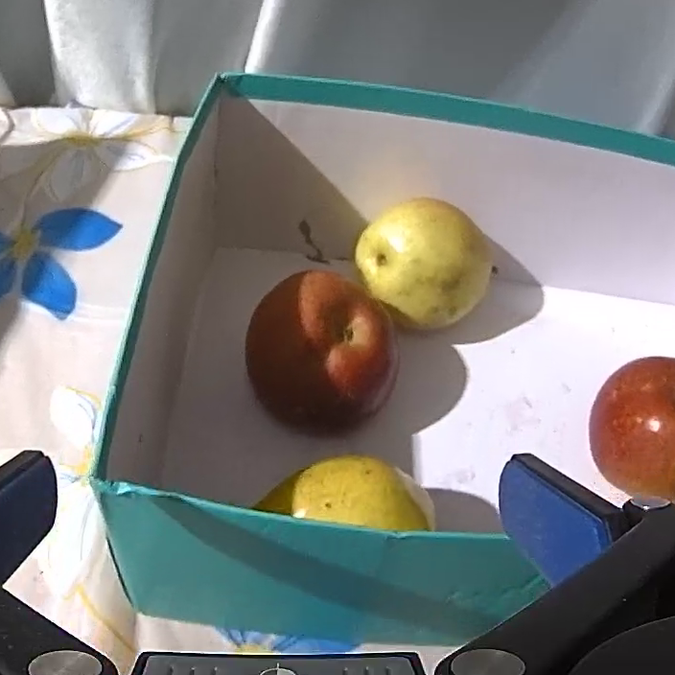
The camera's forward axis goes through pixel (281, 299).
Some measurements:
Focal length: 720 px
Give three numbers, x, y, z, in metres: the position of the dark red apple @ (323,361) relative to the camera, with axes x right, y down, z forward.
(0.020, 0.029, 0.282)
